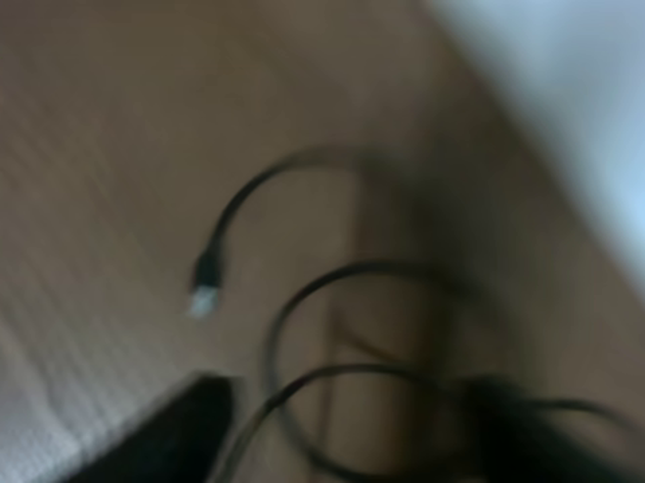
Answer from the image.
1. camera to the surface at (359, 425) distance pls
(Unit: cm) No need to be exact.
25 cm.
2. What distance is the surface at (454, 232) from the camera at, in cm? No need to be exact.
28 cm.
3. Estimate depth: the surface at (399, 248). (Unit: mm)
273 mm.
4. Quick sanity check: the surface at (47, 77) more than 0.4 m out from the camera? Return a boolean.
False
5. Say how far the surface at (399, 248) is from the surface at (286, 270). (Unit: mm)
72 mm.
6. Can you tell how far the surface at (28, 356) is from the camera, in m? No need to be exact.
0.23 m.
